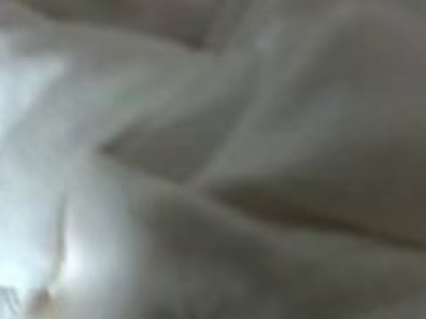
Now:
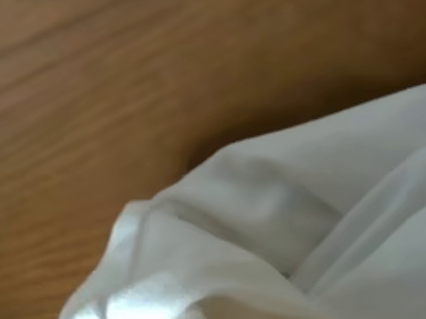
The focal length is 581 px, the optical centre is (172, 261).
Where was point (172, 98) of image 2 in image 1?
out of view
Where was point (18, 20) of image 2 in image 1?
out of view
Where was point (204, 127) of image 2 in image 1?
out of view
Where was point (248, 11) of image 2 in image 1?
out of view
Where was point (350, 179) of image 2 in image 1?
out of view
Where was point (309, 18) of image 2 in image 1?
out of view
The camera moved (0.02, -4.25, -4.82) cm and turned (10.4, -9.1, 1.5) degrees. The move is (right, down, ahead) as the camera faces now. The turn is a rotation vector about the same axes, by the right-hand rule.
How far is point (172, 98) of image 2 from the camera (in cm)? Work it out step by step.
Match in image 1: out of view, so can't triangulate
Depth ≈ 21.0 cm
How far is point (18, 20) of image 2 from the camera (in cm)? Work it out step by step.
Match in image 1: out of view, so can't triangulate
Depth ≈ 25.9 cm
